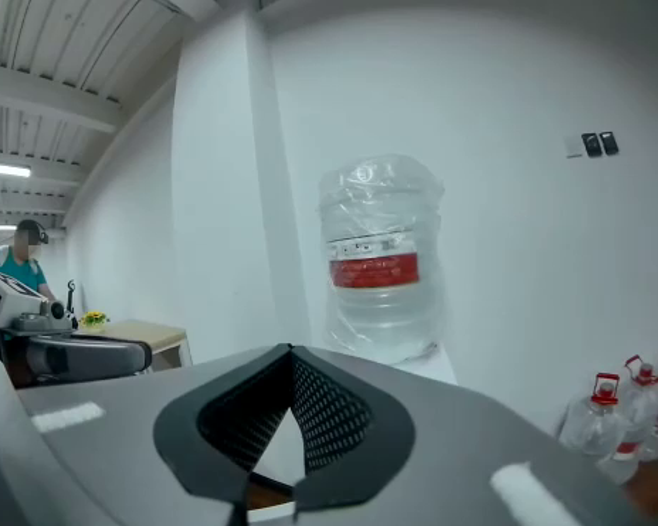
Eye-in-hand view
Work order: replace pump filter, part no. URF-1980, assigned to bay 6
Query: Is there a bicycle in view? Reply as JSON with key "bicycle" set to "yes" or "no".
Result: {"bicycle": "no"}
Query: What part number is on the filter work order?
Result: The part number is URF-1980.
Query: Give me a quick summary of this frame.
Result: A grey gripper-like device in the foreground faces a large plastic-wrapped water bottle by a white wall, with smaller jugs at the right and a person beside some equipment at the far left.
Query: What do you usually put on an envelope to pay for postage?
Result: A stamp
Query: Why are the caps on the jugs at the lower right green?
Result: The caps on those jugs are red, not green.
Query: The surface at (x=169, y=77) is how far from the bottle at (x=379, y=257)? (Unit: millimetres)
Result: approx 2130 millimeters
